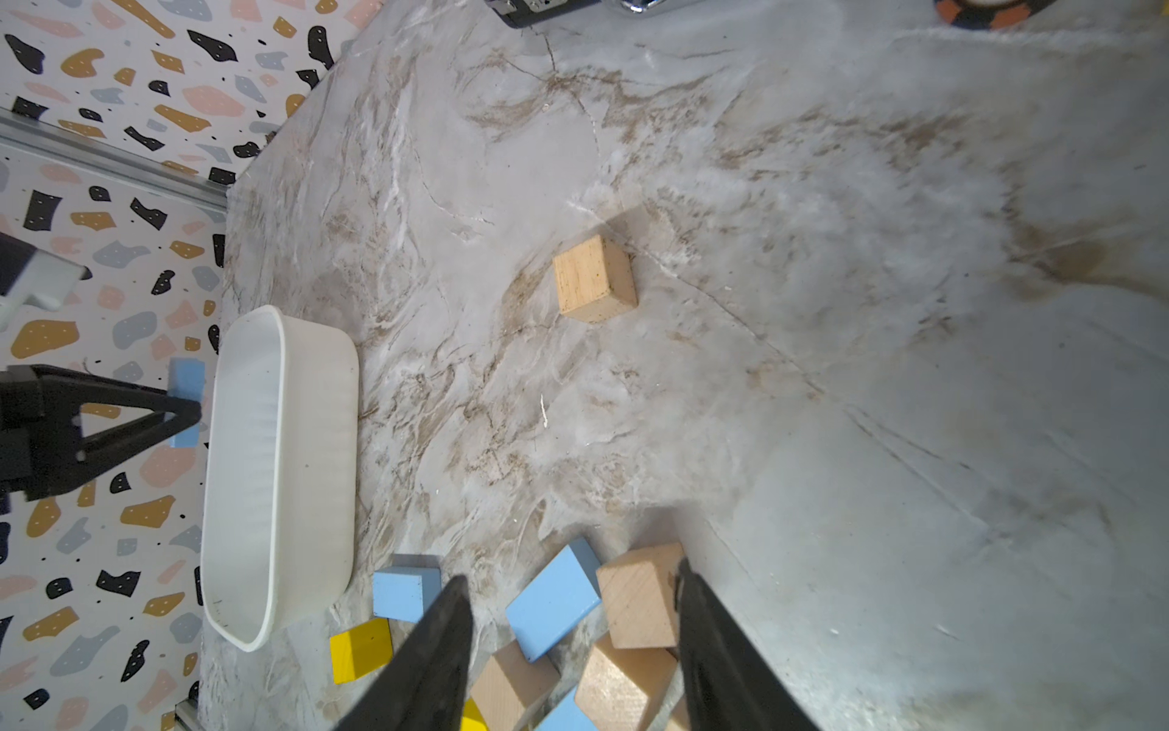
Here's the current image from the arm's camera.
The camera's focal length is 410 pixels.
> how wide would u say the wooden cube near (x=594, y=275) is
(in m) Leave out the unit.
0.038
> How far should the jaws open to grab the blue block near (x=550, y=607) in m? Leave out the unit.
0.030
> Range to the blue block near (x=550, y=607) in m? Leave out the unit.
0.211
